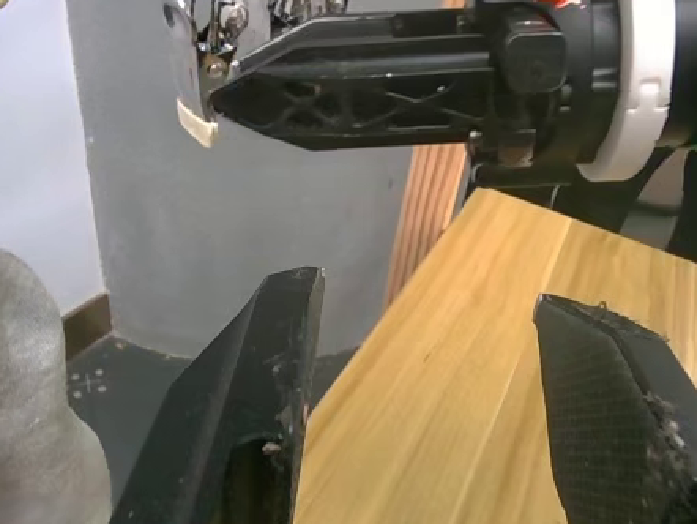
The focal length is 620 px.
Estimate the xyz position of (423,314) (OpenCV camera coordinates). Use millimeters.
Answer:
(56, 39, 455)

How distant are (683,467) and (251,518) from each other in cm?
4.5

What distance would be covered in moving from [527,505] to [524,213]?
12.34 inches

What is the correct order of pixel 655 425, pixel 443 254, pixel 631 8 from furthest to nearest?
1. pixel 443 254
2. pixel 631 8
3. pixel 655 425

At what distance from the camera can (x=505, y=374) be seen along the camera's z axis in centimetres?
40.3

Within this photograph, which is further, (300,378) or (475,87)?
(475,87)

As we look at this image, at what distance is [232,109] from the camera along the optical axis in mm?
153

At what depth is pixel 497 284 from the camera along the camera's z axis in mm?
485

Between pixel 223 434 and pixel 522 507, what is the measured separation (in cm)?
30.4

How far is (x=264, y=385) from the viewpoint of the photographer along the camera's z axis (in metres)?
0.07

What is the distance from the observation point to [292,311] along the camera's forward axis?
79 mm

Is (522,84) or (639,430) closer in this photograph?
(639,430)

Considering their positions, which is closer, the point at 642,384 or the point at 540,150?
the point at 642,384

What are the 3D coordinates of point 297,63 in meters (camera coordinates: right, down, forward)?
(-0.012, -0.046, 0.144)

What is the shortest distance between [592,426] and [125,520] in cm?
5.6

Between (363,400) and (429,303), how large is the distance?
0.11 m

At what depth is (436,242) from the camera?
56.5 centimetres

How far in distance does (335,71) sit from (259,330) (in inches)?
3.31

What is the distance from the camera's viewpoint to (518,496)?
1.079 ft

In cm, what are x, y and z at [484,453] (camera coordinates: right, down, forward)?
(7.9, 11.1, 35.2)

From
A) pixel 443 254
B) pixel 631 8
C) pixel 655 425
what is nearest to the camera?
pixel 655 425

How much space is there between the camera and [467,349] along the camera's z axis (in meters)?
0.42

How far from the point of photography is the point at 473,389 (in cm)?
39.2
